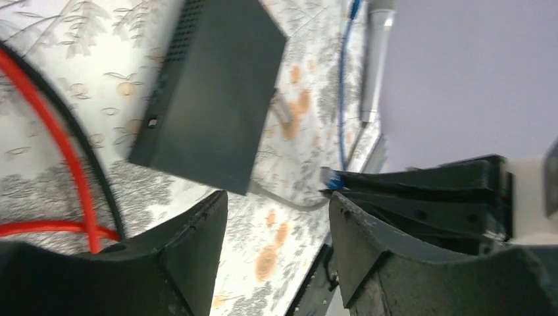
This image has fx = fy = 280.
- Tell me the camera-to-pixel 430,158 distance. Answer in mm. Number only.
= 725
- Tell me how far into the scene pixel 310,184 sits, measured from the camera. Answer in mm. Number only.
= 414
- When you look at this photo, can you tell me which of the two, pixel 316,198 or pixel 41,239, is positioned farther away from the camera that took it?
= pixel 316,198
